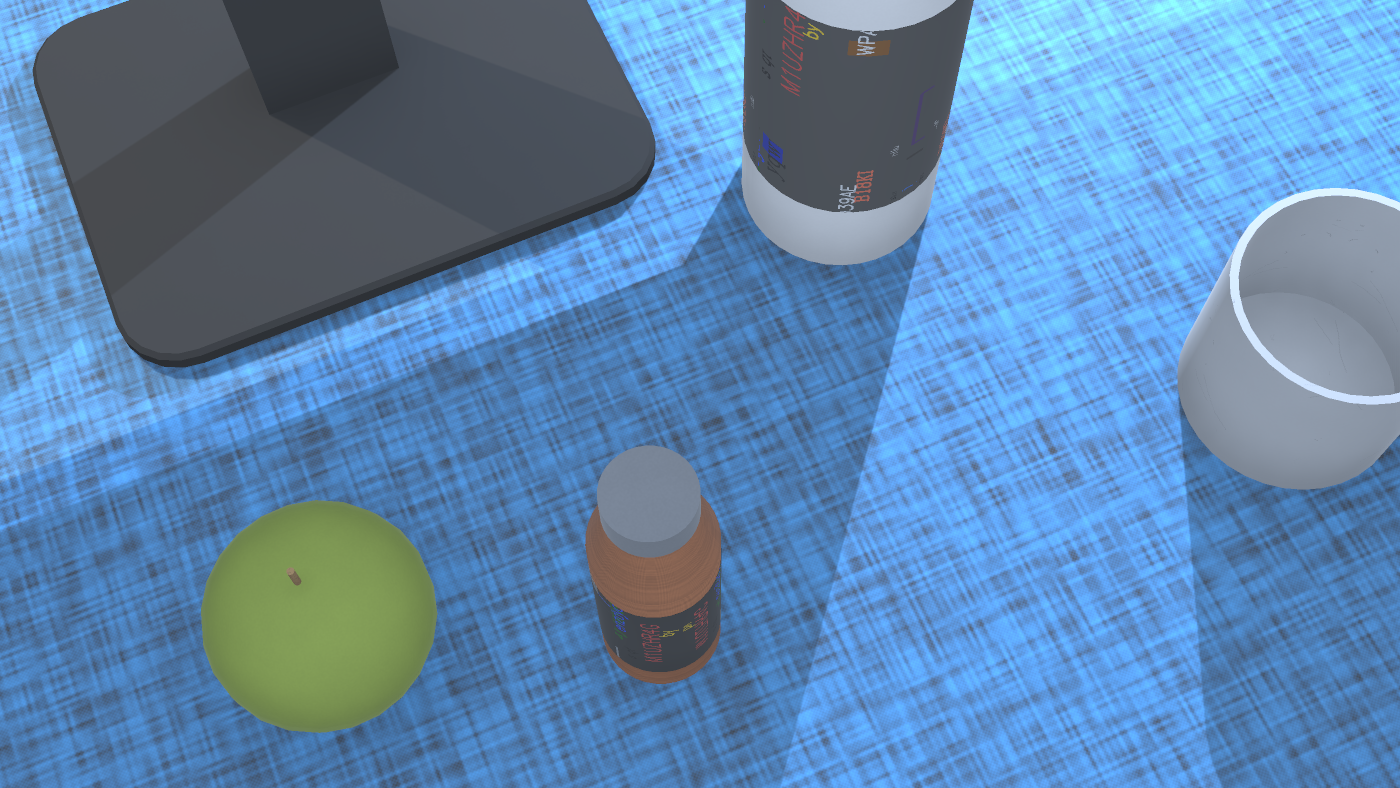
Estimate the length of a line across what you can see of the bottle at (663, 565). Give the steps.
True span: about 4.0 cm
Opposite edges: (588, 565), (720, 565)
Span in the image = 720 - 588 = 132 px
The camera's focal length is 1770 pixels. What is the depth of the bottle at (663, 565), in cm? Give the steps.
Depth = focal length * true span / span in the image = 1770 * 4.0 / 132 = 53.6 cm
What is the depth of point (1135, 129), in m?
0.71
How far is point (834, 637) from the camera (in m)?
0.62
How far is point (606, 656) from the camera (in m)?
0.62
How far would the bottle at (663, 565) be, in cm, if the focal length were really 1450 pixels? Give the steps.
Depth = focal length * true span / span in the image = 1450 * 4.0 / 132 = 43.9 cm
